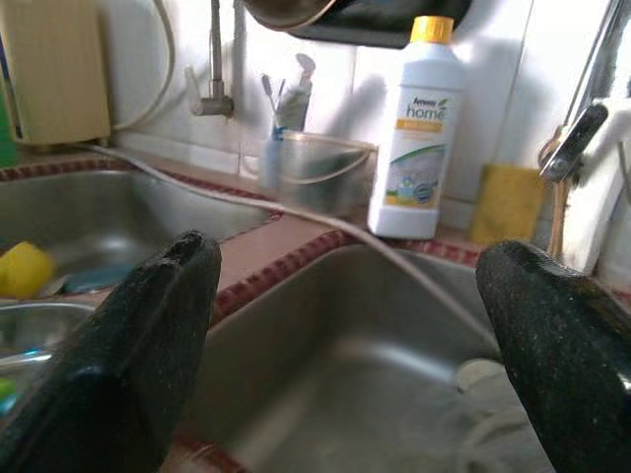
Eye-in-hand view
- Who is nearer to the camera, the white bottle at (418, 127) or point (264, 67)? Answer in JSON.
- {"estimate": "white bottle at (418, 127)"}
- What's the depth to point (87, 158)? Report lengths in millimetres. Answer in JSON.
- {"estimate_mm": 695}
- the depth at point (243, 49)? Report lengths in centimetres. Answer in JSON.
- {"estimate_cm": 59.7}
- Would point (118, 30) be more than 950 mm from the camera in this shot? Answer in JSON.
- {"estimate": false}
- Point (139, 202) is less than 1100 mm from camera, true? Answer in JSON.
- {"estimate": true}
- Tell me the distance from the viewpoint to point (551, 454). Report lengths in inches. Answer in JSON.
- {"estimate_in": 2.8}
